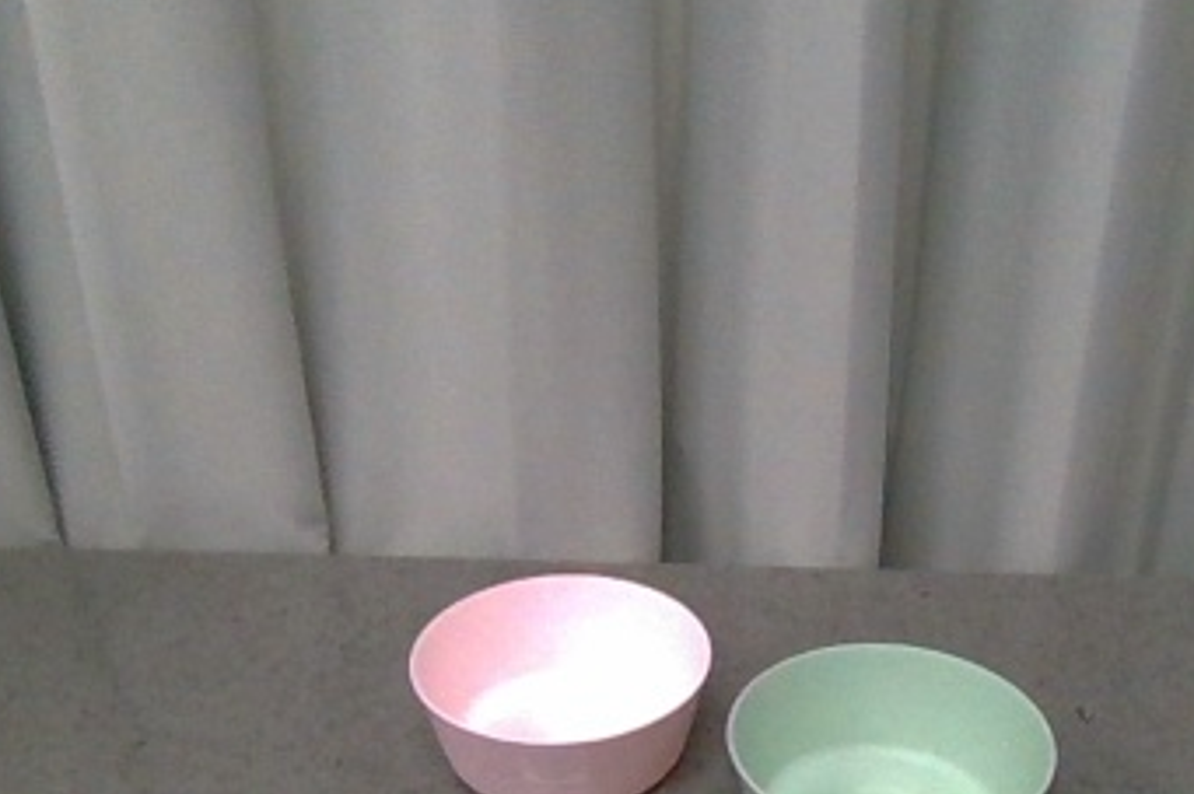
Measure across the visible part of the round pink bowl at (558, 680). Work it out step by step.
Actual span ≈ 11.3 cm
Edge pixels: (418, 694), (698, 694)
Span in the image = 698 − 418 = 280 px
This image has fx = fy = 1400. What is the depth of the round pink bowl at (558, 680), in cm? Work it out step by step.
Depth = focal length × actual span ÷ span in the image = 1400 × 11.3 ÷ 280 = 56.5 cm
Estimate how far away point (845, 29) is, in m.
0.586
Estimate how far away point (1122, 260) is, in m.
0.644
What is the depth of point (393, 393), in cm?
69.0
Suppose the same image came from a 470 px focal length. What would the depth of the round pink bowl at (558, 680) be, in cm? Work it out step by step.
Depth = focal length × actual span ÷ span in the image = 470 × 11.3 ÷ 280 = 19.0 cm
